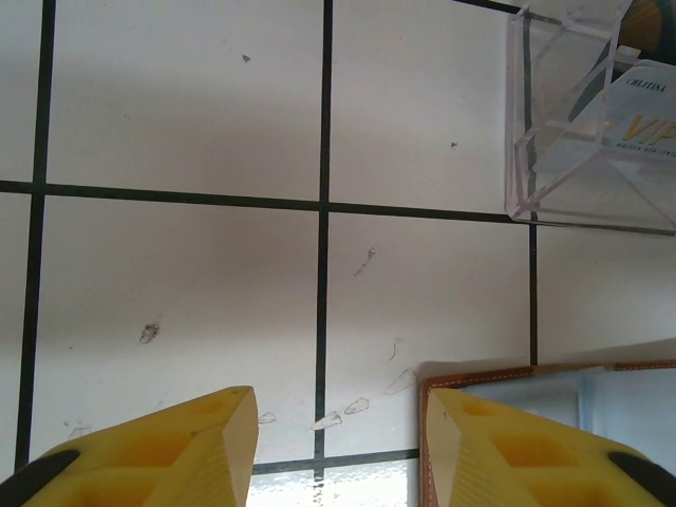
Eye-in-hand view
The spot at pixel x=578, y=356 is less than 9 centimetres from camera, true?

no

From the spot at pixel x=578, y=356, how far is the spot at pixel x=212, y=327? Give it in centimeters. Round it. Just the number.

17

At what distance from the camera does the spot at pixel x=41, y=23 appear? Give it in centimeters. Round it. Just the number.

14

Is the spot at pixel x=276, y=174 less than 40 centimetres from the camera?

yes

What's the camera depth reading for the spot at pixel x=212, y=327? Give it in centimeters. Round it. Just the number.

15

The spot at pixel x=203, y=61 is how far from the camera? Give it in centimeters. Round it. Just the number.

16

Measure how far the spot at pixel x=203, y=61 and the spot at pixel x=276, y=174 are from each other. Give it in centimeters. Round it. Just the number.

5

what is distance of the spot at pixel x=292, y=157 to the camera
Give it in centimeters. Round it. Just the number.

16

